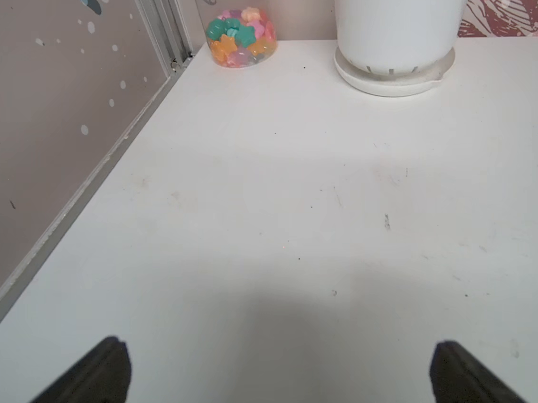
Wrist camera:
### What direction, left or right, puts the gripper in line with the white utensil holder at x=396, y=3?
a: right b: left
a

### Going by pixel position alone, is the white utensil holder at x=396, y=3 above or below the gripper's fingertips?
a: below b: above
b

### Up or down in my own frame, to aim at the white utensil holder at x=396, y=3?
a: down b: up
b

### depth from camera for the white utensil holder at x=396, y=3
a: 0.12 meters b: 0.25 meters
b

